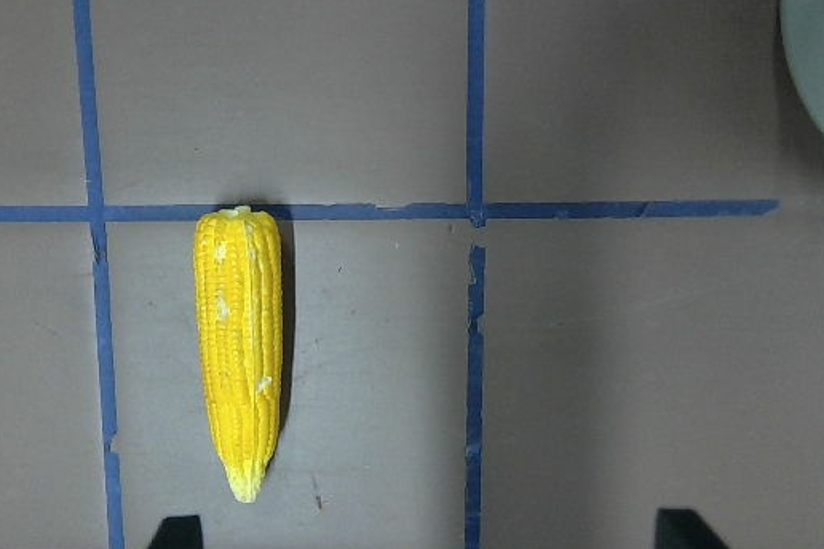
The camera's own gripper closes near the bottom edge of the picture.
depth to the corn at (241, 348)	43 centimeters
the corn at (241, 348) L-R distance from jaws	left: 9 centimeters
